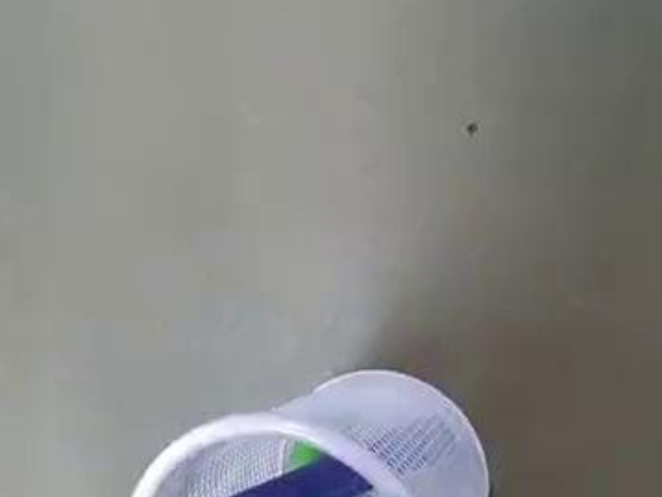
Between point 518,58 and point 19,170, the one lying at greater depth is point 19,170.
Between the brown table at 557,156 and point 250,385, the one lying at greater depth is point 250,385.
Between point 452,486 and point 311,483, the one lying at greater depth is point 452,486.
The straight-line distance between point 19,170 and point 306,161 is 12.7 centimetres.
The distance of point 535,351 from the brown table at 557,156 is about 6.8 centimetres.
